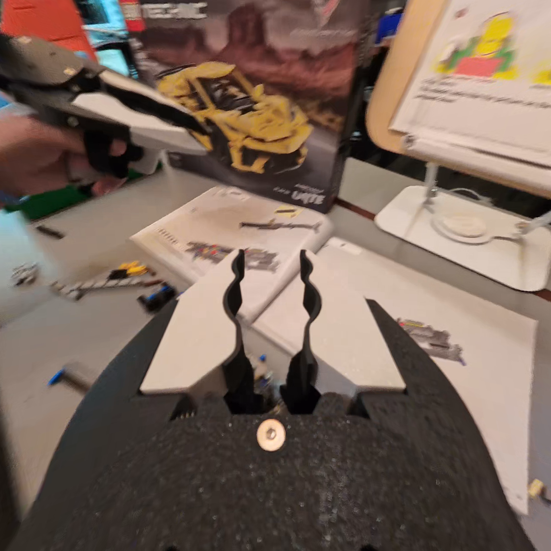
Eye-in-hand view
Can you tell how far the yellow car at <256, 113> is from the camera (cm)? about 34.8 cm
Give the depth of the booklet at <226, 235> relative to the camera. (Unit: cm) about 37.0 cm
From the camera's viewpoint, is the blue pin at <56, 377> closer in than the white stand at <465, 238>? yes
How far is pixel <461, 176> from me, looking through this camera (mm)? about 1691 mm
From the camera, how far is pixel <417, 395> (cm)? about 6.1 cm
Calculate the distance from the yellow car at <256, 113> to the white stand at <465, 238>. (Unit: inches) about 14.4 in
